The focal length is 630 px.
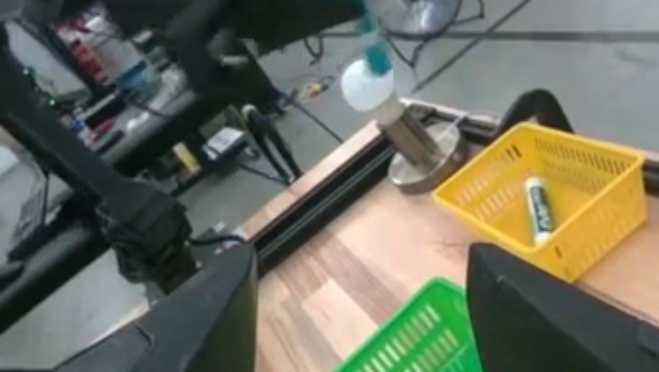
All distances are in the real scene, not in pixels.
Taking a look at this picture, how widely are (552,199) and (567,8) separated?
278.8cm

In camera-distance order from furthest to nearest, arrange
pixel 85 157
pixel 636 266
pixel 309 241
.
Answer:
pixel 309 241 → pixel 85 157 → pixel 636 266

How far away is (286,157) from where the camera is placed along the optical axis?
166.3cm

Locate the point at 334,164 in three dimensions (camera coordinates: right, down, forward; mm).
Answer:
(5, -30, 867)

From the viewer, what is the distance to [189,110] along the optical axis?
1.20 metres

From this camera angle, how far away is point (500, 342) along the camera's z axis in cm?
9.3

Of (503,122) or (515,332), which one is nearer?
(515,332)

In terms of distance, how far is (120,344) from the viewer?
6.9 centimetres

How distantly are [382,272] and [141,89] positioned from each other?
105.9 centimetres

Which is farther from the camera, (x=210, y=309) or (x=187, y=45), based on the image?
(x=187, y=45)

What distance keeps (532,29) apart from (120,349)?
326.1cm

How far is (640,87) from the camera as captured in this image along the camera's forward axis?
7.196 ft

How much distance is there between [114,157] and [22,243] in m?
0.26

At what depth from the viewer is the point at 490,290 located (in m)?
0.10

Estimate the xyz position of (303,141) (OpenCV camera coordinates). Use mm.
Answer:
(-141, -236, 3278)

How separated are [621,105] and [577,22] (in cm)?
84.6

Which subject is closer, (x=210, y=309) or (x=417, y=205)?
(x=210, y=309)

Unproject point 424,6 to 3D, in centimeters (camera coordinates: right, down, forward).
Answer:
(55.2, -104.8, 361.7)

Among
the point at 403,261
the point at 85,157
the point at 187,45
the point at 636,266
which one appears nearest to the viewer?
the point at 187,45

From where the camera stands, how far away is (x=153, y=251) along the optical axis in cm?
68.4

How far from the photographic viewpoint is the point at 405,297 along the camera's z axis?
576mm

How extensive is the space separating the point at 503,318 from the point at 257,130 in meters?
1.60

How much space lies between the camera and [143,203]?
2.258 ft
